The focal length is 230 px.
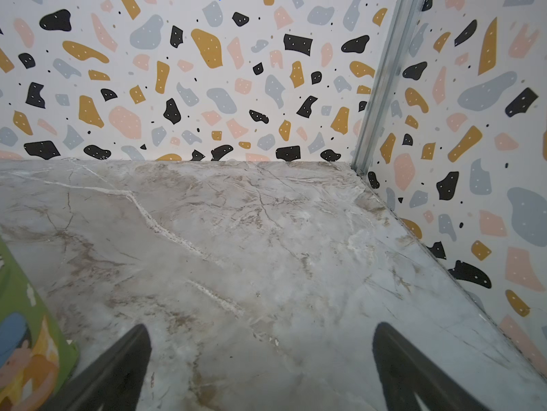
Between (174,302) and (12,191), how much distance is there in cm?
33.3

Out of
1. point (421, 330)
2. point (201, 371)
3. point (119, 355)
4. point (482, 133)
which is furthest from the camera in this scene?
point (482, 133)

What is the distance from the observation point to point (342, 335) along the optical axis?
20.9 centimetres

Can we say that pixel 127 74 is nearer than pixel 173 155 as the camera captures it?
Yes

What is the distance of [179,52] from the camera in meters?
0.390

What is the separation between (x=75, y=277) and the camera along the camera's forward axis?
0.225m

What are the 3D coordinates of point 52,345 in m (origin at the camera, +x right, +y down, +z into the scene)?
(-0.146, 0.086, 0.144)

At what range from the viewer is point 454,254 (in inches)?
13.51

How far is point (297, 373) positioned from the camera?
0.182 m

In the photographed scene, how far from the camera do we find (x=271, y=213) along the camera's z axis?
34.2 cm

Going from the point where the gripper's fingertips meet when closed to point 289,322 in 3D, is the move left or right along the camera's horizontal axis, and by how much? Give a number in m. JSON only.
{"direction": "right", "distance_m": 0.020}

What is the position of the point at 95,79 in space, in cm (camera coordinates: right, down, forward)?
(-31.6, -20.8, 38.9)

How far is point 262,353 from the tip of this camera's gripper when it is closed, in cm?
11.5

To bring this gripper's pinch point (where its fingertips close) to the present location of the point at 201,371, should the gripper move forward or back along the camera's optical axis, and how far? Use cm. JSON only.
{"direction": "forward", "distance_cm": 8.0}

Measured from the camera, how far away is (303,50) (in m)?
0.420

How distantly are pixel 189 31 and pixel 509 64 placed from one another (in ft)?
1.457

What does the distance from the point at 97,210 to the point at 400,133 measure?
0.520 meters

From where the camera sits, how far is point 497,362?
0.683 feet

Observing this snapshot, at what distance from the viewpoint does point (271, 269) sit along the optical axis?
25.8 centimetres

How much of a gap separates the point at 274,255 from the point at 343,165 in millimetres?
304

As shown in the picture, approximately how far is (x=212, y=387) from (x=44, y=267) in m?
0.215

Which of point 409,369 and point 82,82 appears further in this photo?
point 82,82

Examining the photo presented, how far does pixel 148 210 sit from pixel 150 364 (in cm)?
20.0

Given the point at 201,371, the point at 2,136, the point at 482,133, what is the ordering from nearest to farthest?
the point at 201,371, the point at 482,133, the point at 2,136

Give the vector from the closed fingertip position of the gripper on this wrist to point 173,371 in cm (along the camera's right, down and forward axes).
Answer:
(-7.1, 6.9, 7.8)

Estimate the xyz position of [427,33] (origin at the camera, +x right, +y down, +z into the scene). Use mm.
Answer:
(248, -261, 382)
